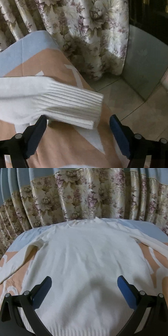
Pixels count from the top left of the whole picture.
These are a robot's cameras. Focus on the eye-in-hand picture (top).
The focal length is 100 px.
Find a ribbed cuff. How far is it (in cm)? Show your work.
Pixel: (77, 105)
Opposite edges: (42, 96), (101, 113)
Apparent span = √((101 - 42)² + (113 - 96)²) = 61 px
Physical span ≈ 8.2 cm
Distance = focal length · physical span / apparent span = 100 · 8.2 / 61 = 13.4 cm
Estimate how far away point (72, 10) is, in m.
0.400
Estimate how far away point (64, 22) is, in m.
0.502
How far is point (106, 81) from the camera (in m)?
0.837
